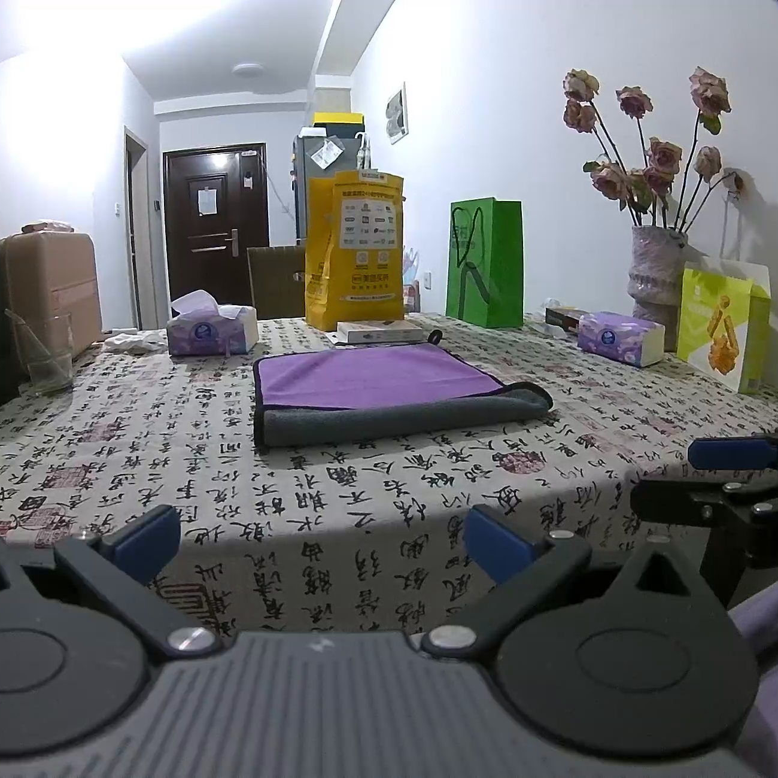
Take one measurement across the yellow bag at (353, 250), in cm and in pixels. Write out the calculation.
Real size ≈ 19.0 cm
Opposite edges: (305, 250), (401, 250)
Size in pixels = 401 - 305 = 96 px
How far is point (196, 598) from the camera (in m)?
0.261
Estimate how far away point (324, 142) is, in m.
3.010
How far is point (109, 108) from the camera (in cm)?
260.6
